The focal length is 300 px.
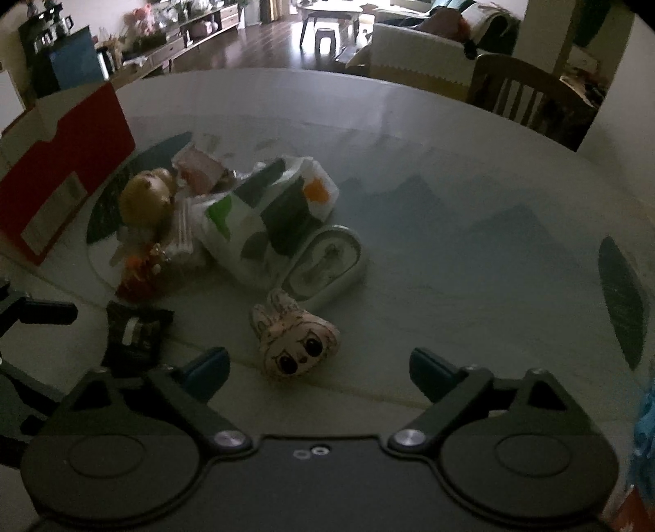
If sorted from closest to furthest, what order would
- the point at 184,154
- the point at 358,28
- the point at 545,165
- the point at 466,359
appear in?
the point at 466,359 < the point at 184,154 < the point at 545,165 < the point at 358,28

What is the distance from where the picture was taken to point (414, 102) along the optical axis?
391mm

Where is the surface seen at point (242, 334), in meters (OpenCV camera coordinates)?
(-0.056, 0.037, 0.208)

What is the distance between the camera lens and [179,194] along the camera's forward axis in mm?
276

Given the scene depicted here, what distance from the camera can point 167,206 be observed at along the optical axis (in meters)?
0.217

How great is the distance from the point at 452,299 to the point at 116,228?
1.058 feet

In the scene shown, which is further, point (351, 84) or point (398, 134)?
point (351, 84)

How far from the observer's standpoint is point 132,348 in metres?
0.174

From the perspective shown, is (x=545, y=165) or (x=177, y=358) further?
(x=545, y=165)

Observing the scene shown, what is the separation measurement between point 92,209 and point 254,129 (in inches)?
8.61

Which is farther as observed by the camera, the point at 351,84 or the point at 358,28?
the point at 358,28

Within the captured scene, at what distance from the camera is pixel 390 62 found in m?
1.401

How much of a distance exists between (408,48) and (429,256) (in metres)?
1.700

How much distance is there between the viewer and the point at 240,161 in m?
0.305

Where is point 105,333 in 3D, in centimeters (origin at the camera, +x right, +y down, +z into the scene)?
(-17.7, 4.2, 20.2)

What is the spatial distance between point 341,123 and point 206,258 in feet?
0.804

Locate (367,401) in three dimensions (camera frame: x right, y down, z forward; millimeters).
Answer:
(29, 78, 187)

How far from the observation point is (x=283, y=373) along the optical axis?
0.573ft

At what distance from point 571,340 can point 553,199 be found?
7.76 inches

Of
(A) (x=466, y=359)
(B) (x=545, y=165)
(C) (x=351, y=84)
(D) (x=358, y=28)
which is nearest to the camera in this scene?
(A) (x=466, y=359)

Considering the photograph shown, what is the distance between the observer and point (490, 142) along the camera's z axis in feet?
1.148

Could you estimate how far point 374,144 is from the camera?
32.4 centimetres

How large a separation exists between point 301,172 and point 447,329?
15.9 centimetres
